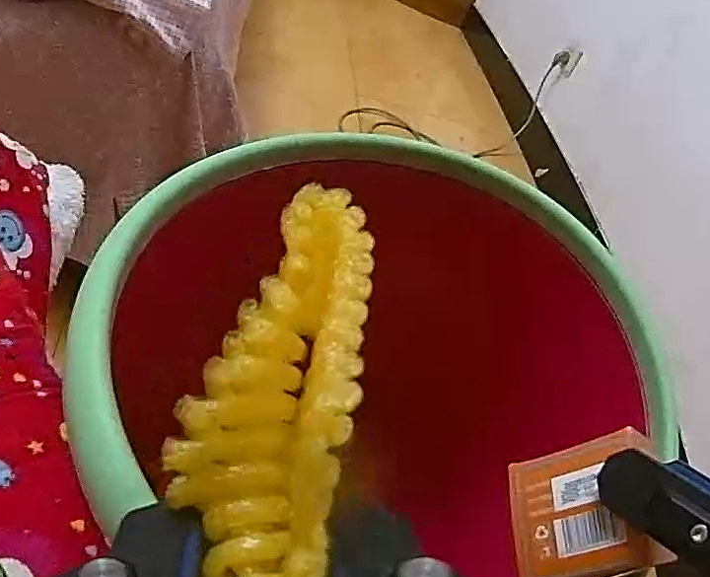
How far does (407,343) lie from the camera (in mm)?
361

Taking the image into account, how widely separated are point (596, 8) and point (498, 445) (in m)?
1.435

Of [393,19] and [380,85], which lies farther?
[393,19]

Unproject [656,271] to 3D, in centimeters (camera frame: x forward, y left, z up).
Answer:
(110.2, -60.1, 3.6)

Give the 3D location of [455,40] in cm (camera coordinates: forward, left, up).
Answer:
(211.9, -39.2, 91.9)

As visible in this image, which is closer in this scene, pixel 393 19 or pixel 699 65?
pixel 699 65

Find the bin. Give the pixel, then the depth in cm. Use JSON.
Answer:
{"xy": [89, 363], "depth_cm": 16.0}

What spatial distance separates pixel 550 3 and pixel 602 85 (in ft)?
1.444

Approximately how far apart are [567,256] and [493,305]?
52 millimetres

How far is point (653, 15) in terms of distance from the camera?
116.3cm

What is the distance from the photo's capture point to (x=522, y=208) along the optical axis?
0.954 feet

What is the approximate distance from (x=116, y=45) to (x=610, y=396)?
0.566 m

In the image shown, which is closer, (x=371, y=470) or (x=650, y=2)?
(x=371, y=470)

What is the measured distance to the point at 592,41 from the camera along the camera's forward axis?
1394 millimetres

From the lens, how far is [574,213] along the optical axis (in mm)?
1389

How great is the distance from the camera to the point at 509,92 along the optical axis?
5.911ft

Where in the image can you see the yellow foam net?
(276, 412)

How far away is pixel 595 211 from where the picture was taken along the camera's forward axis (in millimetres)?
1330

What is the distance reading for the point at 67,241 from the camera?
1.234ft
